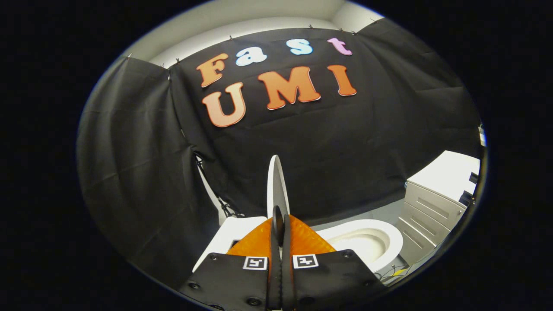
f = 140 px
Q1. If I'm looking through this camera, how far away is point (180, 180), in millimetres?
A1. around 902 millimetres

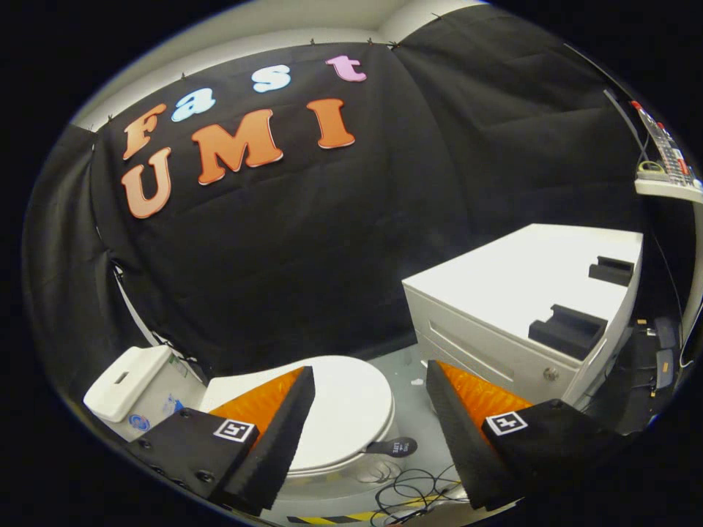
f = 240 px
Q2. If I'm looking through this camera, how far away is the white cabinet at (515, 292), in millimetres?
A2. around 305 millimetres

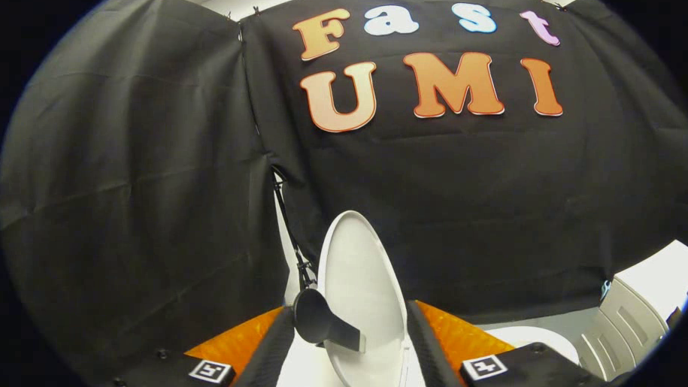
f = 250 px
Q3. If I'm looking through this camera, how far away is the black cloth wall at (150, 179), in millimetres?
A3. around 666 millimetres

